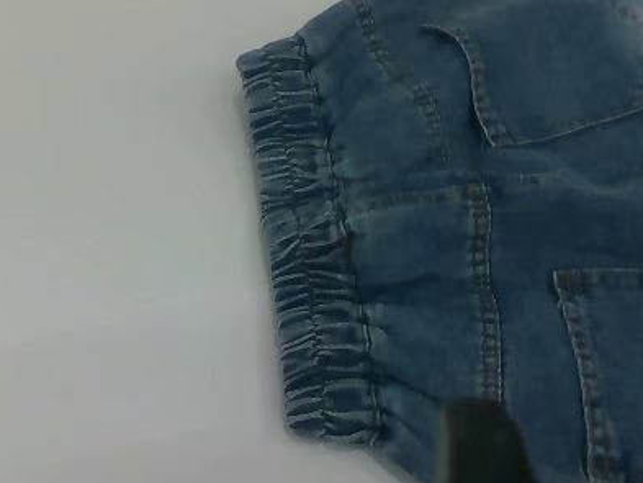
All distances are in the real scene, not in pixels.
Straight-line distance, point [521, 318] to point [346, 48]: 0.201 m.
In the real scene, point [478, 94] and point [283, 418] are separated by 0.232 m, point to point.
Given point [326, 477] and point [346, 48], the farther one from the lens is point [346, 48].
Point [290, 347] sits 0.487 m from the camera.
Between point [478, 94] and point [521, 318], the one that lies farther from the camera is point [478, 94].
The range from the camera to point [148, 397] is 0.480 m.
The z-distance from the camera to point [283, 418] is 0.476 m.
